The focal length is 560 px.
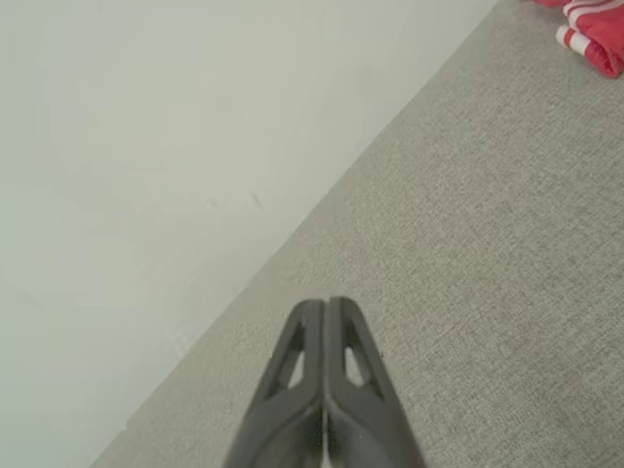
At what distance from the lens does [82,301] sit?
0.685 m

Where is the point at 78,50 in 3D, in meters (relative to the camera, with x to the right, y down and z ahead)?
(-0.227, -0.177, 0.579)

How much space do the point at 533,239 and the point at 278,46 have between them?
1.381 feet

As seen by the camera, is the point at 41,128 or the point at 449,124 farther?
the point at 41,128

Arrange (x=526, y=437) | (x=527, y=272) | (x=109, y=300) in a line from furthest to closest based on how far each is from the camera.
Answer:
(x=109, y=300), (x=527, y=272), (x=526, y=437)

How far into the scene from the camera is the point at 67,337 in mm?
705

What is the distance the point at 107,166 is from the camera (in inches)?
24.59

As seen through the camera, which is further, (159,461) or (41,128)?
(41,128)

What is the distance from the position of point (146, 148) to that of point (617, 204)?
0.510m

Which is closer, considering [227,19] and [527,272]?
[527,272]

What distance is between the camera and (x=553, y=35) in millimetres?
317

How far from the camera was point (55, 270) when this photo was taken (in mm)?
668

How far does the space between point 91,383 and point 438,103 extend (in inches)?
22.96

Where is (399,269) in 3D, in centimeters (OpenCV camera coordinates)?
(4.7, 1.9, 30.0)

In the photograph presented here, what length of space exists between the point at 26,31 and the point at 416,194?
0.440 meters

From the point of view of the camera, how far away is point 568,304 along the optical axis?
198 mm

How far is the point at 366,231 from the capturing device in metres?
0.364

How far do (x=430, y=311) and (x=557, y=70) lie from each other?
0.144m

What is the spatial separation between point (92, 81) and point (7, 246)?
218mm

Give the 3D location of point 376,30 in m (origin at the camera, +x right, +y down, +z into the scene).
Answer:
(0.065, -0.203, 0.583)

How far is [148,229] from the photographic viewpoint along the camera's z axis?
25.76 inches

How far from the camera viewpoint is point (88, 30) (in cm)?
57.3

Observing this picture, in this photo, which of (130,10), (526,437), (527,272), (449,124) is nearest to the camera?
(526,437)
